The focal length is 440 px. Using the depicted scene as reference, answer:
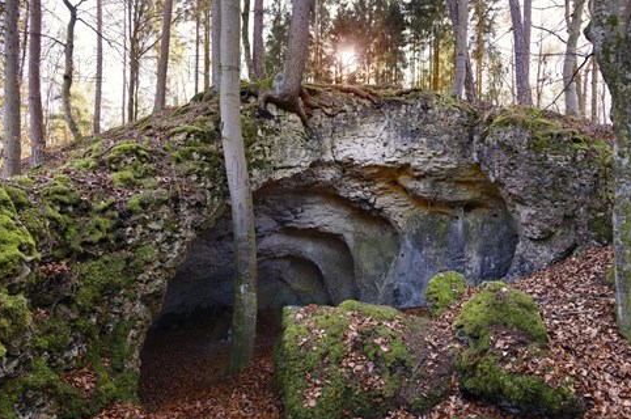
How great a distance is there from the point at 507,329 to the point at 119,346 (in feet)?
16.9

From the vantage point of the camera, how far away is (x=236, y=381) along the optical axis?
25.1 ft

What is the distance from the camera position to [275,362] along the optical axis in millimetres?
6982

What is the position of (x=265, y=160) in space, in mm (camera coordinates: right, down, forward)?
(-1093, -1062, 9533)

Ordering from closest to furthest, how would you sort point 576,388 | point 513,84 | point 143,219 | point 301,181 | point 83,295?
point 576,388 → point 83,295 → point 143,219 → point 301,181 → point 513,84

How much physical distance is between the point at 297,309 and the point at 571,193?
6.02 m

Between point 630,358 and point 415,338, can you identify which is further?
point 415,338

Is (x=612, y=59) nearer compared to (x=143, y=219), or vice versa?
(x=612, y=59)

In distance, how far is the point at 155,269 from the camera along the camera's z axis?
6.87 metres

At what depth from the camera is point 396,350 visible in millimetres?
5910

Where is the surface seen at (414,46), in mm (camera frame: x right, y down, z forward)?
(3817, -6292, 16965)

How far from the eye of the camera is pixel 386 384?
558cm

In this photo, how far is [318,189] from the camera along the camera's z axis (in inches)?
432

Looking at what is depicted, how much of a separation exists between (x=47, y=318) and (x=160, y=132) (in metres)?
4.55

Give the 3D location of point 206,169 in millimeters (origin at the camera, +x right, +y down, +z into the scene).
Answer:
(-2057, -750, 8279)

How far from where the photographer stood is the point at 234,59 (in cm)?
785

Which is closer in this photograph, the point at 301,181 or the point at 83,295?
the point at 83,295

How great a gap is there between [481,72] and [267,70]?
865 centimetres

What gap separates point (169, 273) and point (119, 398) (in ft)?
6.75

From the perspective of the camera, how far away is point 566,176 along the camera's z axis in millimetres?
8898

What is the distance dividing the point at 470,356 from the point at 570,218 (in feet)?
16.2

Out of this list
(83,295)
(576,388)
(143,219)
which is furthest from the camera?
(143,219)

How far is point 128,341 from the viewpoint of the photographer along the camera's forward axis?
624 centimetres
